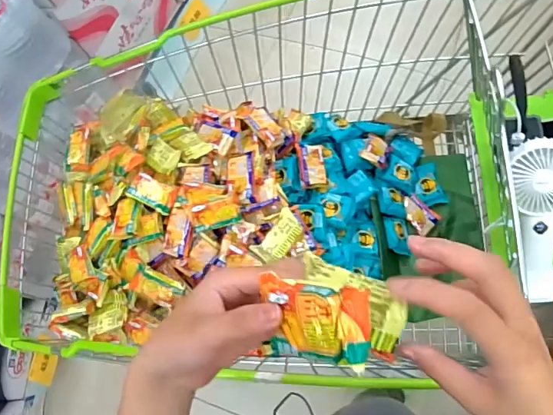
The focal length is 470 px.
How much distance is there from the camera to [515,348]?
0.214 metres

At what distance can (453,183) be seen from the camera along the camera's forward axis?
2.859 feet

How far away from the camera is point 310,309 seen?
23.6 cm

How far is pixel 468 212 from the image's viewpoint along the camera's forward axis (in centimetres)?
83.0

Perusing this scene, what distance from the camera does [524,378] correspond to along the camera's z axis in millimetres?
217

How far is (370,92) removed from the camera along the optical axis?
147.8 cm

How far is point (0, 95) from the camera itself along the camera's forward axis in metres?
0.940

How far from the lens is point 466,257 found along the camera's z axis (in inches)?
9.06

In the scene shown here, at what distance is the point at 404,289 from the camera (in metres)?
0.230

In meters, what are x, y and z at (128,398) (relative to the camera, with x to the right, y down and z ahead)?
(-0.109, 0.131, 0.303)
